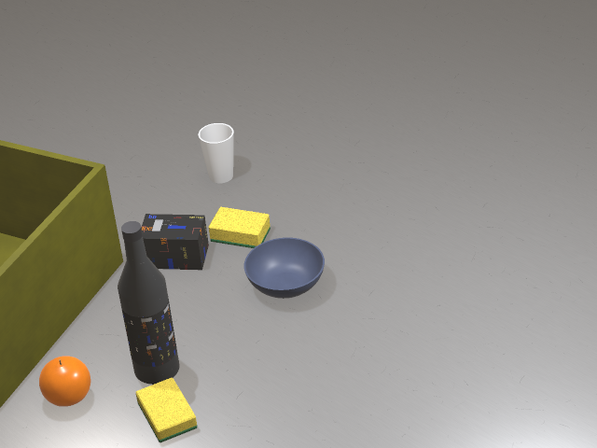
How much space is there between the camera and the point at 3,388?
83.11 inches

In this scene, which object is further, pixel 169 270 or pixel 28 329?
pixel 169 270

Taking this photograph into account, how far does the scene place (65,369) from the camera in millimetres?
2070

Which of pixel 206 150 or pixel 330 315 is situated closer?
pixel 330 315

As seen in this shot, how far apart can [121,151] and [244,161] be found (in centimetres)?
26.1

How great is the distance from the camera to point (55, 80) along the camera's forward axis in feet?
9.496

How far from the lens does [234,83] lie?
9.314ft

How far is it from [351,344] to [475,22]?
3.558ft

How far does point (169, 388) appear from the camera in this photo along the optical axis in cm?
208.7

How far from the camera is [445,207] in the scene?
2452 millimetres

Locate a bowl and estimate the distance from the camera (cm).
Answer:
(284, 267), 233.6 cm

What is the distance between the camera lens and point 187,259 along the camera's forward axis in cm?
234.2

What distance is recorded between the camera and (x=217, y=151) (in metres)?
2.499

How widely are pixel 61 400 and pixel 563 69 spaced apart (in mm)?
1346

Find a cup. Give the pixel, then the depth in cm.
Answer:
(217,151), 249.9 cm

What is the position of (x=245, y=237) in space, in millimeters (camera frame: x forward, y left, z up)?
(2381, 97, -25)

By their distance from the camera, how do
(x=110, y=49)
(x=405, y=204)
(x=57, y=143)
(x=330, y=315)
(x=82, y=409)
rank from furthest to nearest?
1. (x=110, y=49)
2. (x=57, y=143)
3. (x=405, y=204)
4. (x=330, y=315)
5. (x=82, y=409)

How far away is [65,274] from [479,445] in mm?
753

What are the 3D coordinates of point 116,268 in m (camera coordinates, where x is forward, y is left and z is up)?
(2.368, 0.332, -0.081)
